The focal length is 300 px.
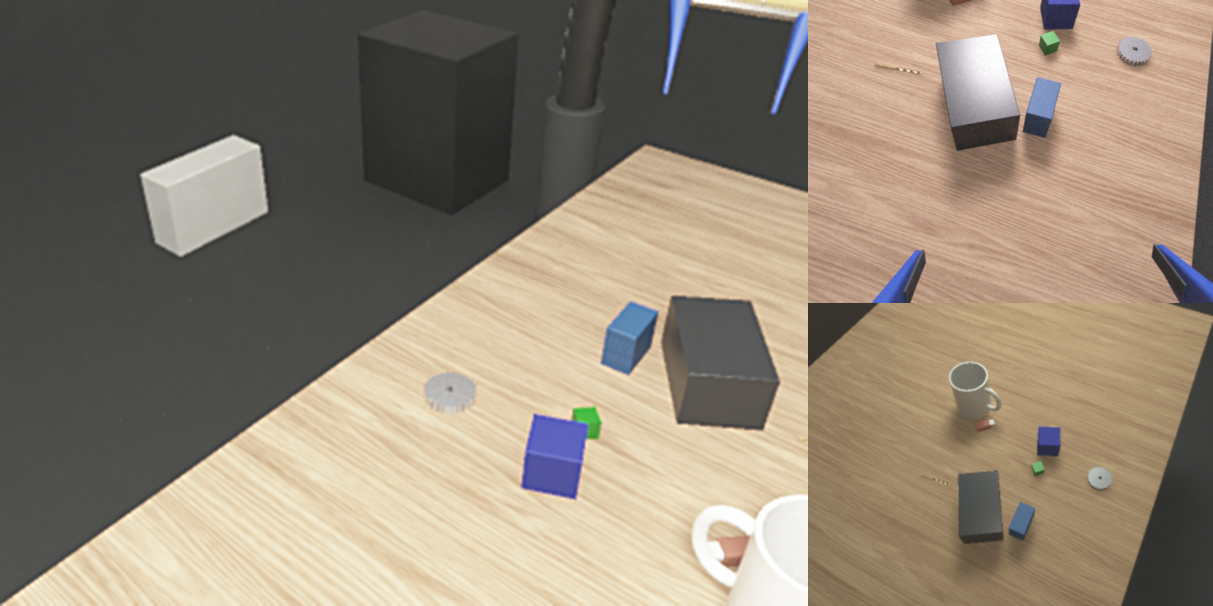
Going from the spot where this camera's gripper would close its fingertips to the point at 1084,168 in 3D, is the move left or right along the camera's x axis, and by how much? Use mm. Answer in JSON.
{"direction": "right", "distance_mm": 76}

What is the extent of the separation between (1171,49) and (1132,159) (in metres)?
0.199

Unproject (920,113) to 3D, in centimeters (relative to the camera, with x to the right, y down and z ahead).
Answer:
(-11.3, -4.8, 37.2)

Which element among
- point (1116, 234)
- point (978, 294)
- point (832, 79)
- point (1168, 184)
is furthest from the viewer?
point (832, 79)

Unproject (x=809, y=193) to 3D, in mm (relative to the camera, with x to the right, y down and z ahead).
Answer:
(-218, 45, 324)

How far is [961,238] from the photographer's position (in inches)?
12.34

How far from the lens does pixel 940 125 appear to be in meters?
0.367

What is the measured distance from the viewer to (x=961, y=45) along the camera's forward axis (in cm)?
34.5

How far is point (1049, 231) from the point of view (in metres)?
0.322

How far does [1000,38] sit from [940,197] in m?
0.245

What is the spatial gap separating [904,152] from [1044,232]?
184mm

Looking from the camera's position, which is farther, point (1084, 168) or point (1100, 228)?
point (1084, 168)

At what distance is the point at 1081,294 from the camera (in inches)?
11.75

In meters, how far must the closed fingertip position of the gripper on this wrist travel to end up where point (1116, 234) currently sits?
0.225

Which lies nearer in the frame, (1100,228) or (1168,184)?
(1100,228)

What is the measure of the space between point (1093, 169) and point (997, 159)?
11.5cm

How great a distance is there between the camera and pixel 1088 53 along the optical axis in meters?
0.427

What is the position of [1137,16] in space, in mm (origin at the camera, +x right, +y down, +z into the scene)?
(197, -211, 464)

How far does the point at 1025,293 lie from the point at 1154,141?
0.788ft

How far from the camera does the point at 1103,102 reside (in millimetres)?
394

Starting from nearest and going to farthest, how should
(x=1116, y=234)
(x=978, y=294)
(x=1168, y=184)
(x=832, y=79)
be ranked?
(x=978, y=294), (x=1116, y=234), (x=1168, y=184), (x=832, y=79)

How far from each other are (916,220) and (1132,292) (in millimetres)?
234

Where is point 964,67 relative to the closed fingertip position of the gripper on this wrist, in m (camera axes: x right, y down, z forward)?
(-0.064, -0.138, 0.202)

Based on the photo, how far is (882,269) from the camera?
297mm

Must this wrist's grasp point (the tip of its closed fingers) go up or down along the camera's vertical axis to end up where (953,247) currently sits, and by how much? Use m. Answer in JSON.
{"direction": "down", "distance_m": 0.055}

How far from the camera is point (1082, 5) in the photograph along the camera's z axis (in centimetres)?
46.7
